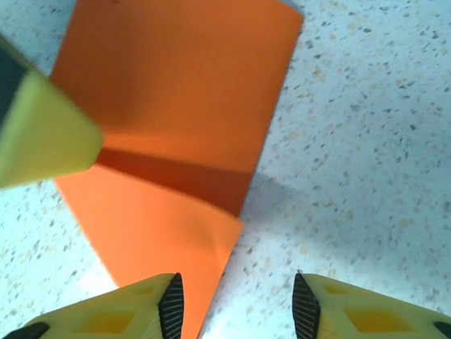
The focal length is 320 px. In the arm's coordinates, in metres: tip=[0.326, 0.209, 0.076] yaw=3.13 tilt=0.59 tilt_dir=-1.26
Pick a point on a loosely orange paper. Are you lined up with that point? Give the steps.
Loosely orange paper: at (175, 58)
Going straight down, the gripper lands at: (265, 253)
Offset right in the picture ≈ -0.037 m
Offset up in the picture ≈ 0.093 m
Picture right, in the arm's axes = (cos(yaw), sin(yaw)) = (cos(3.13), sin(3.13)) = (-1.000, 0.012)
Picture up, in the arm's axes = (-sin(yaw), cos(yaw)) = (-0.012, -1.000)
Move = offset right × picture right + offset up × picture up = -0.037 × (-1.000, 0.012) + 0.093 × (-0.012, -1.000) = (0.036, -0.093) m
Target = tip + move = (0.326, 0.209) + (0.036, -0.093) = (0.362, 0.116) m
Length of the move = √(0.036² + (-0.093)²) = 0.100 m
Lined up (within 0.02 m)? 0.100 ≥ 0.02, so no
